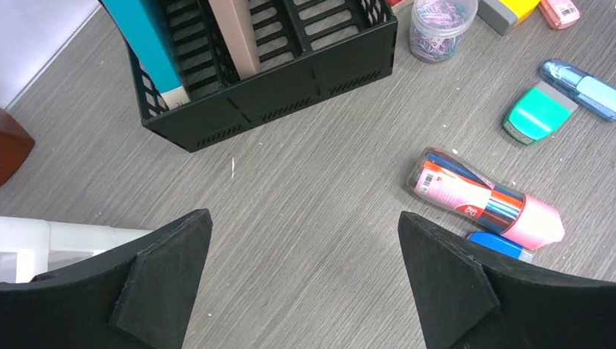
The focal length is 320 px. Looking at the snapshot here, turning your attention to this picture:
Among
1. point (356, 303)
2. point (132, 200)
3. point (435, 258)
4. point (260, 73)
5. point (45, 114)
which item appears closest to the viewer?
point (435, 258)

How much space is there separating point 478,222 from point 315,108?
205 millimetres

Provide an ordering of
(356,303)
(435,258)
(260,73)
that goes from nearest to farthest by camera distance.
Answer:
(435,258) → (260,73) → (356,303)

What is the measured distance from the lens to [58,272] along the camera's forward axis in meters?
0.077

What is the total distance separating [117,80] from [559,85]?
1.713 ft

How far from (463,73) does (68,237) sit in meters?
0.404

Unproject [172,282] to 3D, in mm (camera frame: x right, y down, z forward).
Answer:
(-45, 36, 107)

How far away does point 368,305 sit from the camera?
31.3 centimetres

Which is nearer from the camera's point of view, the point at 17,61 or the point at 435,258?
the point at 435,258

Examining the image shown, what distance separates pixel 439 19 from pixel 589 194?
0.718 feet

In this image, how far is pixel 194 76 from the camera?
0.410 m

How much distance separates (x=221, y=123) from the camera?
13.67 inches

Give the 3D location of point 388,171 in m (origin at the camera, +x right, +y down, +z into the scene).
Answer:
(0.084, -0.003, 0.340)

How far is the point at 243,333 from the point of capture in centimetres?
32.9

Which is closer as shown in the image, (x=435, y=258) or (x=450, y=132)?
(x=435, y=258)

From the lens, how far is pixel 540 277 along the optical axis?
6.9cm

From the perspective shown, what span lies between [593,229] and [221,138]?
1.255 ft

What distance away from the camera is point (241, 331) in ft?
1.081

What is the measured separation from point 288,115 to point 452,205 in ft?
0.654

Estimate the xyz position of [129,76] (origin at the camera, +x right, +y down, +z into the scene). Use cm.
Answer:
(-23.7, -13.0, 43.0)

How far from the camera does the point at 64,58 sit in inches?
18.01

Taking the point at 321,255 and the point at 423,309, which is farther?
the point at 321,255

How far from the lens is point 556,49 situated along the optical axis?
0.336 m
